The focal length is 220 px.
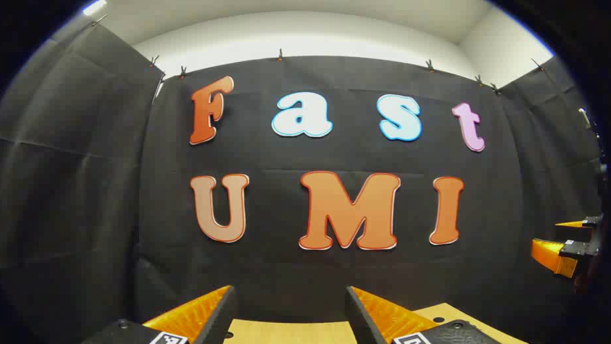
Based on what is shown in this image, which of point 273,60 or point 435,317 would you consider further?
point 273,60

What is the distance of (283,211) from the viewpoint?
710mm

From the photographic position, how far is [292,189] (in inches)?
28.15

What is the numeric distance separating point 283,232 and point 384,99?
2.159ft

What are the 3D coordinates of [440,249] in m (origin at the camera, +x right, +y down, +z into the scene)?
(0.482, 0.285, 0.583)

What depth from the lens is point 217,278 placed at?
68.9 cm

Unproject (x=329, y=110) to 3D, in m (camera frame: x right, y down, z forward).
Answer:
(0.087, -0.254, 0.733)

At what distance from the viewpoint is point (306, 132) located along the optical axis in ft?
2.367

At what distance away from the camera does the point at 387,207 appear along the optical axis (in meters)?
0.654

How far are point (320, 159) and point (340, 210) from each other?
0.204 m

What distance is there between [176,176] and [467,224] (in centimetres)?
117.8

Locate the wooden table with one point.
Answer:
(292, 337)

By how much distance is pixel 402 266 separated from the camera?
0.607 metres

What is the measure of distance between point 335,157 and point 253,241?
0.447 m

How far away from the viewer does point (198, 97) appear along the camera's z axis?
80.1 centimetres

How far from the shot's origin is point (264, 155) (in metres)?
0.735
